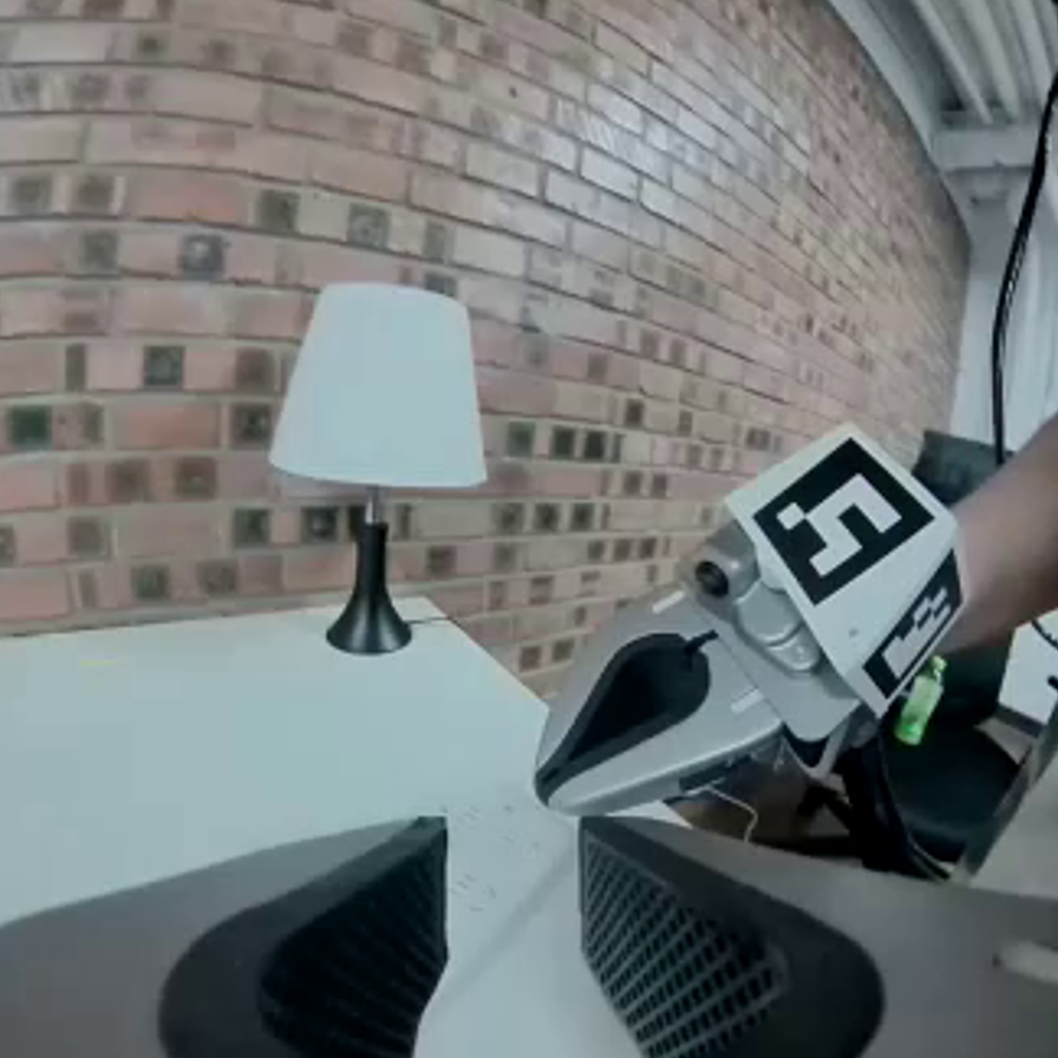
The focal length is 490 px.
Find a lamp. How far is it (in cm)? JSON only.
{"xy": [373, 445], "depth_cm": 40.0}
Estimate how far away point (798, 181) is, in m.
0.777
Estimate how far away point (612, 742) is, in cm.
20.4
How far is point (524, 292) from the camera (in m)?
0.596
